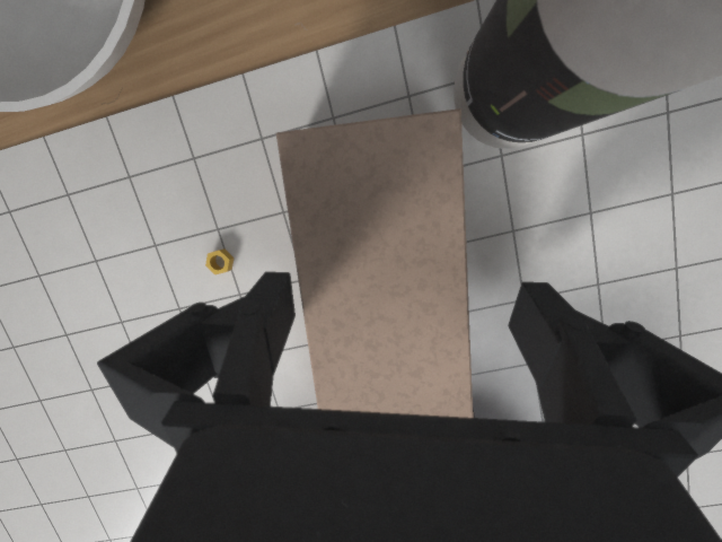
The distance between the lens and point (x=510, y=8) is 69 millimeters.
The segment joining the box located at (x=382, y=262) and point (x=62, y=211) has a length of 144 millimeters.
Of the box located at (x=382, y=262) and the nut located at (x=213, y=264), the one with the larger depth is the nut.
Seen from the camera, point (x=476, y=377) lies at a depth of 149 millimeters.
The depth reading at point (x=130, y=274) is 149 millimeters.
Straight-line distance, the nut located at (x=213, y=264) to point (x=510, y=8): 131 millimeters.
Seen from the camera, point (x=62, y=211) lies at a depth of 145 millimeters.
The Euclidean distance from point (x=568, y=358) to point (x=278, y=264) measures 110 millimeters.
